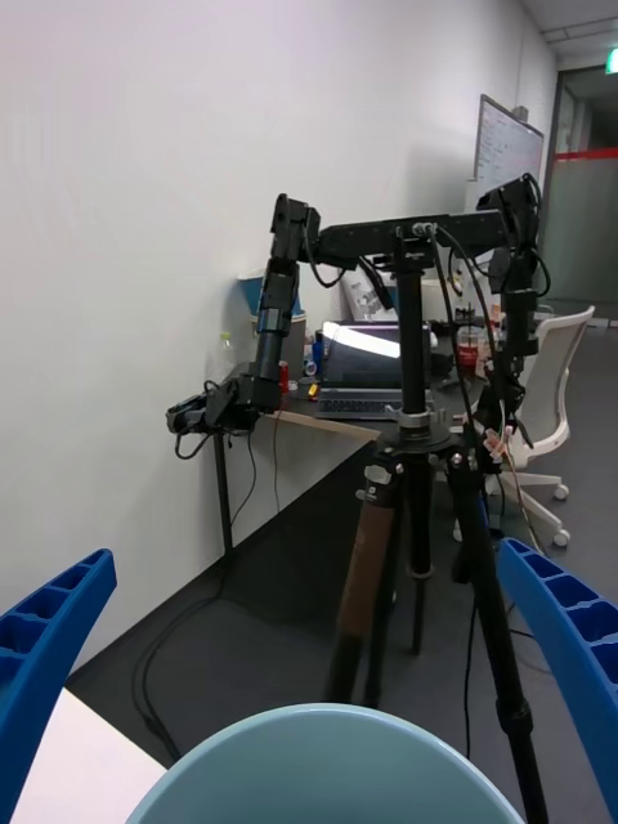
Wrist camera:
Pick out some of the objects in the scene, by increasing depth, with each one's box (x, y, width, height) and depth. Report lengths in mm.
- light blue bowl: [127, 703, 396, 121]; 235 mm
- black tripod: [324, 234, 224, 590]; 666 mm
- black desk: [214, 379, 270, 176]; 1537 mm
- laptop: [317, 322, 85, 99]; 1677 mm
- clear plastic bottle: [475, 330, 16, 49]; 1756 mm
- clear plastic bottle: [219, 332, 18, 48]; 1768 mm
- white office chair: [502, 306, 93, 241]; 1996 mm
- whiteboard: [475, 95, 68, 102]; 3132 mm

